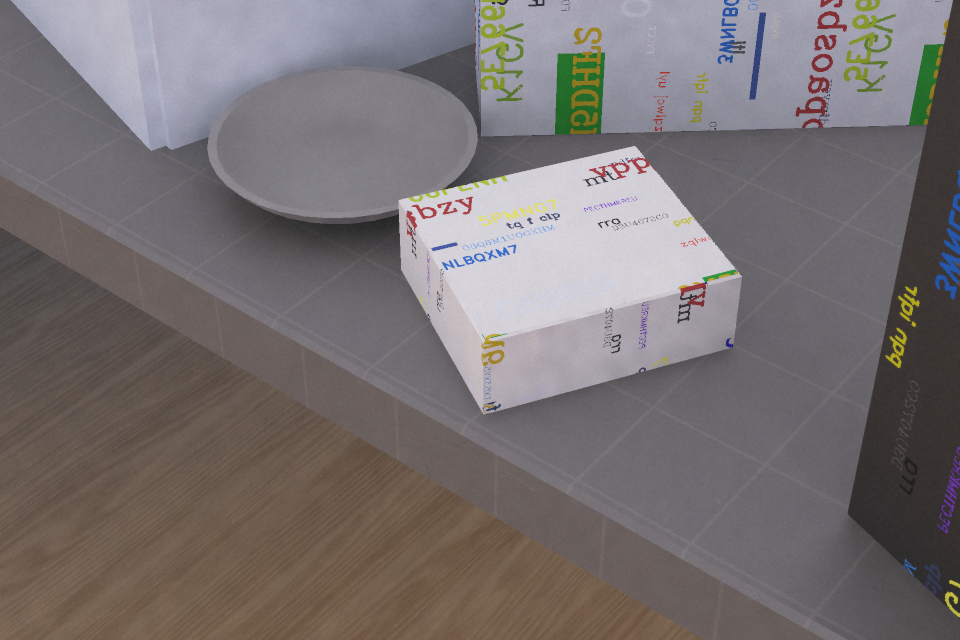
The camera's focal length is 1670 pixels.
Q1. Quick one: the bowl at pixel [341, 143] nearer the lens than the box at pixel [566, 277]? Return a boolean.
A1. false

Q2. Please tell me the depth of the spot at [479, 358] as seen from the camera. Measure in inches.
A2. The range from the camera to the spot at [479, 358] is 18.5 inches.

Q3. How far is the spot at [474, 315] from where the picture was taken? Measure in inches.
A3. The spot at [474, 315] has a depth from the camera of 18.5 inches.

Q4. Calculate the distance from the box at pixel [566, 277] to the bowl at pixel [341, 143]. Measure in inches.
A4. A string stretched from the box at pixel [566, 277] to the bowl at pixel [341, 143] would measure 5.1 inches.

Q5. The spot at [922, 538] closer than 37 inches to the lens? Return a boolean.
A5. true

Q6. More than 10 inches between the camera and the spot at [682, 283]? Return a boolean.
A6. true

